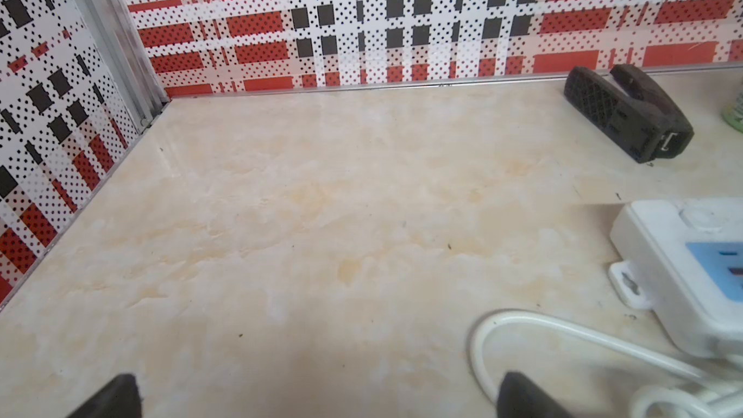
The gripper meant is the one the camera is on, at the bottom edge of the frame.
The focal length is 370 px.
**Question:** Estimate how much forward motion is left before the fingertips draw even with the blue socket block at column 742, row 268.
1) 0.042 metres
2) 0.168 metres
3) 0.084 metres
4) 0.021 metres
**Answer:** 3

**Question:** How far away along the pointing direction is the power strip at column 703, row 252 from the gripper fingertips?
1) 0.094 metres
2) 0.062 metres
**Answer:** 1

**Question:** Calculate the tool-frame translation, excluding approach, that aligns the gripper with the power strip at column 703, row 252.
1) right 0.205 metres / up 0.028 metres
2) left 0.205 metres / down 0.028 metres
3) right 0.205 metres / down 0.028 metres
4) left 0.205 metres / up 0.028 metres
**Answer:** 3

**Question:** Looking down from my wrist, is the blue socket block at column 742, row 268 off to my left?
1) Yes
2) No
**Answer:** 2

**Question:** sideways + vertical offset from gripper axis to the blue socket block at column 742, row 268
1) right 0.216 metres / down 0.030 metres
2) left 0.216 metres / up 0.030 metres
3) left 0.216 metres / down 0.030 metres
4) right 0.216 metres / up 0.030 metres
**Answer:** 1

